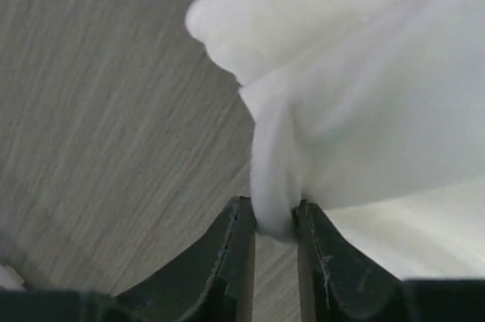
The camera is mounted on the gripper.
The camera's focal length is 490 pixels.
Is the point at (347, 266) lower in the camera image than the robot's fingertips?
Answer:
Yes.
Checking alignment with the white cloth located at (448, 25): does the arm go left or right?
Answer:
Right.
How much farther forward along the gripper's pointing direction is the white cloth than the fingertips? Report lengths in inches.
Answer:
About 2.3 inches.
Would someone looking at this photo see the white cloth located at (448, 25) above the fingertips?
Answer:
Yes.
